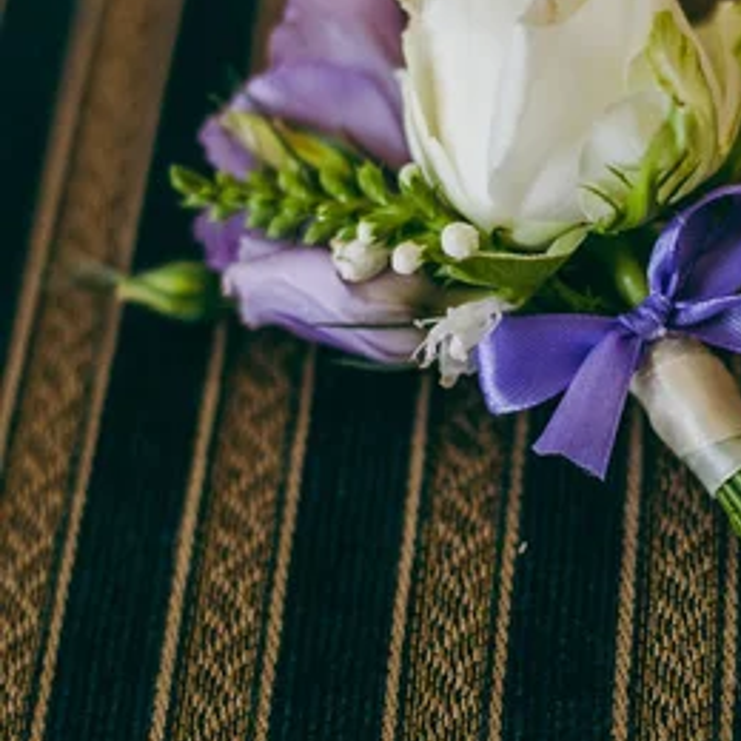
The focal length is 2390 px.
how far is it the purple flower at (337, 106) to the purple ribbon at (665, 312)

Approximately 58 mm.

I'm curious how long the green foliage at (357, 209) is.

Approximately 56 mm.

